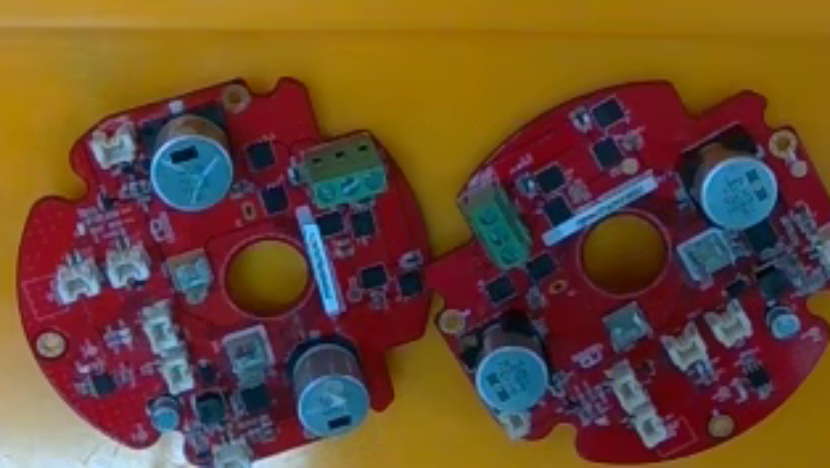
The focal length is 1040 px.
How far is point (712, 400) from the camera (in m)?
0.24
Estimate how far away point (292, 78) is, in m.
0.22
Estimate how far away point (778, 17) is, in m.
0.16
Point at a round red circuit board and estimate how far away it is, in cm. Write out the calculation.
Location: (744, 231)
Edge pixels: (462, 363), (821, 184)
Size in the image = √((821 - 462)² + (363 - 184)²) = 401 px
Physical size ≈ 9.0 cm
Distance from the camera = focal length · physical size / size in the image = 1040 · 9.0 / 401 = 23.3 cm
